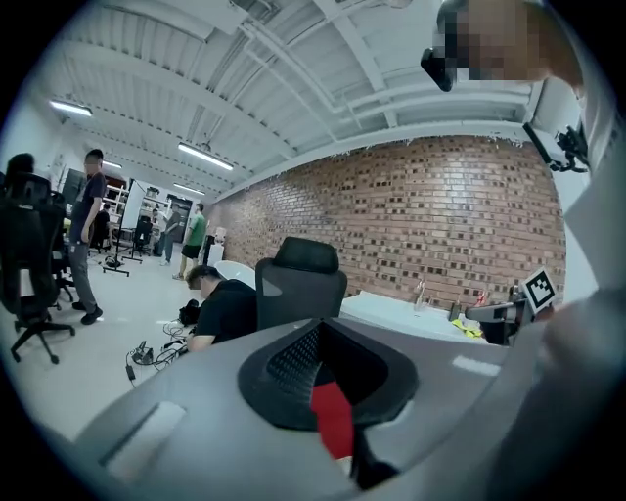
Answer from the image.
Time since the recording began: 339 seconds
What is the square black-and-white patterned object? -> A fiducial marker tag
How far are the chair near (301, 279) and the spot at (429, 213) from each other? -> 115.6 centimeters
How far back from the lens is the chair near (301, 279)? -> 76.4 centimeters
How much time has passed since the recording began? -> 339 seconds
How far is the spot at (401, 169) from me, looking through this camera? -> 123.7 centimeters
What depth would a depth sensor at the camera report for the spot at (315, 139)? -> 207.5 centimeters
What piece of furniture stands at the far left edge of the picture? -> A black office chair
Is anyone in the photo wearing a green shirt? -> Yes, one person is
